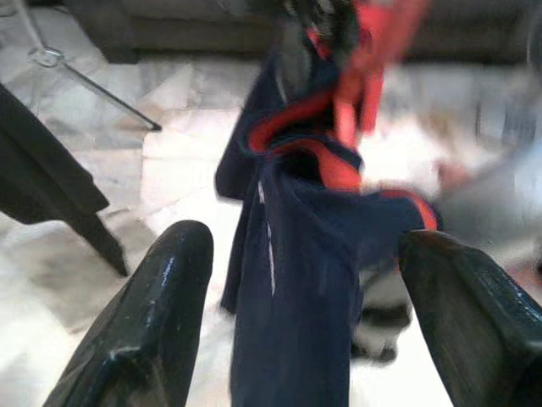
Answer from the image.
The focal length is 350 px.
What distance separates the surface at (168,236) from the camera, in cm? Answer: Roughly 8.5 cm.
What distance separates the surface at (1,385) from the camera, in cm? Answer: Roughly 77.8 cm.
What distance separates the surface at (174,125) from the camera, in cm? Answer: Roughly 116.0 cm.
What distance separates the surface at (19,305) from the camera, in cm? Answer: Roughly 85.5 cm.
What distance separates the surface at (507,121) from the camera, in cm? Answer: Roughly 116.5 cm.
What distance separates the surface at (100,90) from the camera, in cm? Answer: Roughly 98.3 cm.
